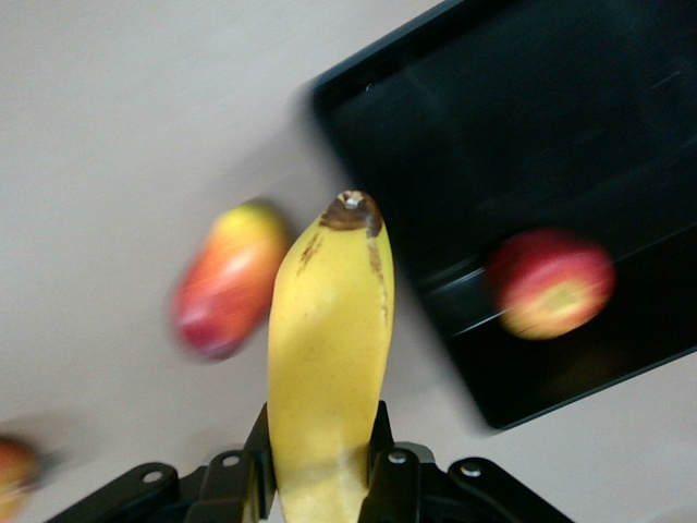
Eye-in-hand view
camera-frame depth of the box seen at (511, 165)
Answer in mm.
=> 298
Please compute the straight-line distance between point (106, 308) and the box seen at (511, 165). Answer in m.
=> 0.328
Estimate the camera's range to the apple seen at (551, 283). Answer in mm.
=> 272
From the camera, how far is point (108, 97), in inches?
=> 10.6
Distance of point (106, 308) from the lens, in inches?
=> 13.1
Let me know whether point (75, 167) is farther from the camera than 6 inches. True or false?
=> True
